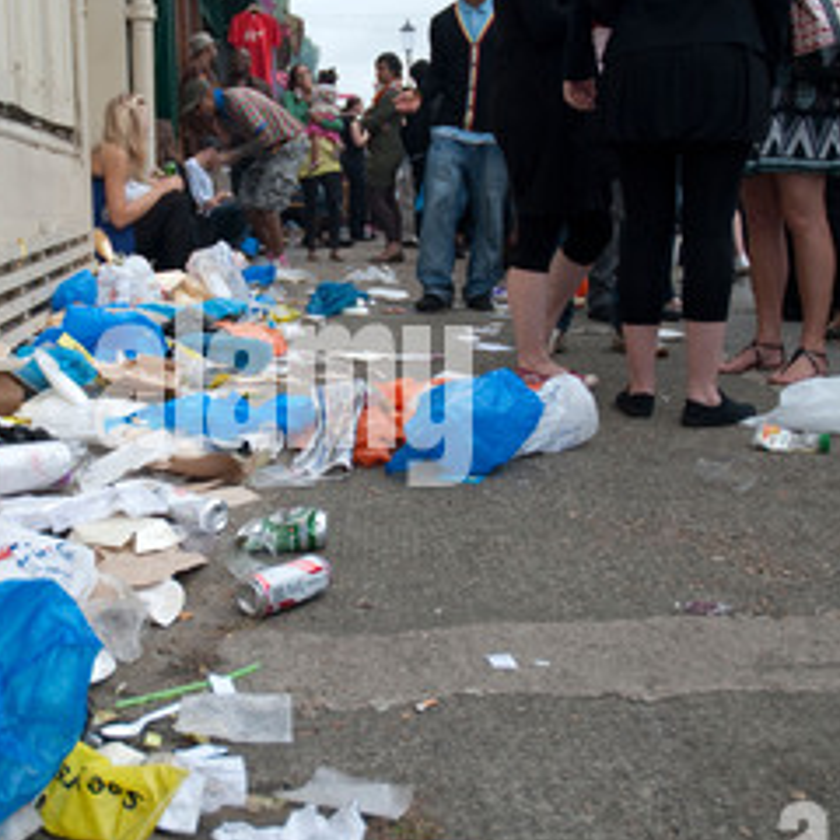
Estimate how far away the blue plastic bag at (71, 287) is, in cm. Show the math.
Opposite edges: (51, 296), (98, 296)
True size ≈ 26.3 cm
Size in the image = 98 − 51 = 47 px
Focal length ≈ 1180 px
Depth = focal length × true size ÷ size in the image = 1180 × 26.3 ÷ 47 = 660.3 cm
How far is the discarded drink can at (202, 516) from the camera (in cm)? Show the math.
Opposite edges: (168, 509), (228, 518)
True size ≈ 15.1 cm
Size in the image = √((228 − 168)² + (518 − 509)²) = 61 px
Depth = focal length × true size ÷ size in the image = 1180 × 15.1 ÷ 61 = 292.1 cm
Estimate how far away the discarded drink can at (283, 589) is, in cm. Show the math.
Opposite edges: (236, 602), (331, 571)
True size ≈ 20.2 cm
Size in the image = √((331 − 236)² + (602 − 571)²) = 100 px
Depth = focal length × true size ÷ size in the image = 1180 × 20.2 ÷ 100 = 238.4 cm
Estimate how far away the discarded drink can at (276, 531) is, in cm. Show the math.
Opposite edges: (236, 536), (328, 527)
True size ≈ 21.6 cm
Size in the image = √((328 − 236)² + (536 − 527)²) = 92 px
Depth = focal length × true size ÷ size in the image = 1180 × 21.6 ÷ 92 = 277.0 cm
